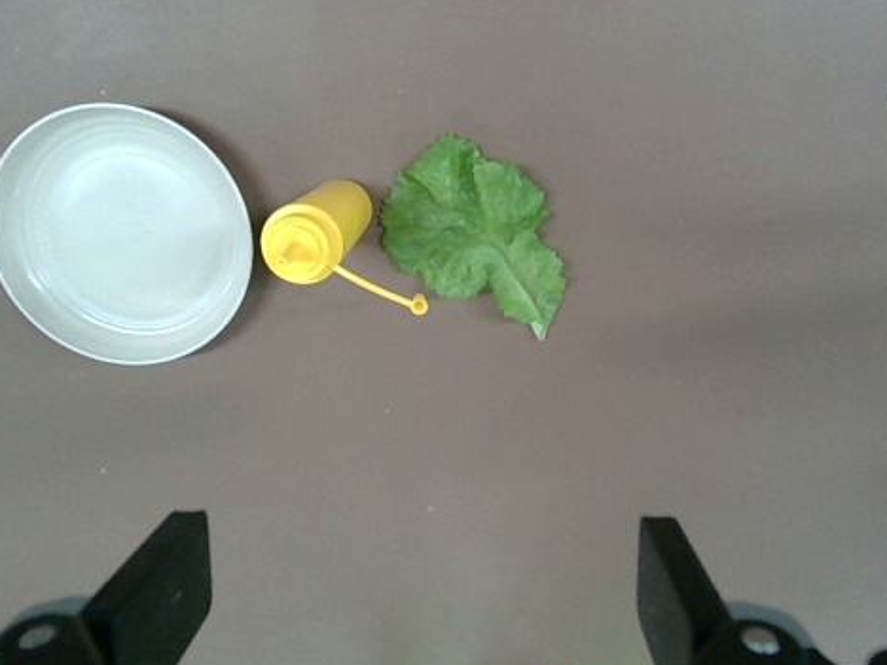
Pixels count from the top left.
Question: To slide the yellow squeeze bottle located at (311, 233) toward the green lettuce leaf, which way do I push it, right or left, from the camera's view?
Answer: right

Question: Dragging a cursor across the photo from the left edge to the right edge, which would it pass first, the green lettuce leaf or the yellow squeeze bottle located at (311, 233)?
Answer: the yellow squeeze bottle

